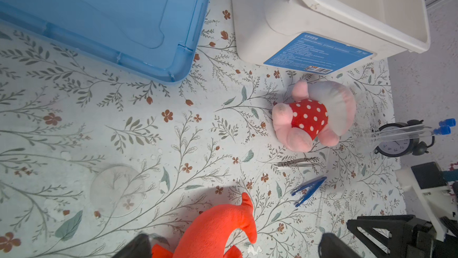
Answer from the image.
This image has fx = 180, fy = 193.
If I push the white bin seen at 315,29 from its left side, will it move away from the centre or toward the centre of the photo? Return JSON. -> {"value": "away from the centre"}
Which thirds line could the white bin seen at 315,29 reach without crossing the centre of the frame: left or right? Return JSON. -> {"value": "right"}
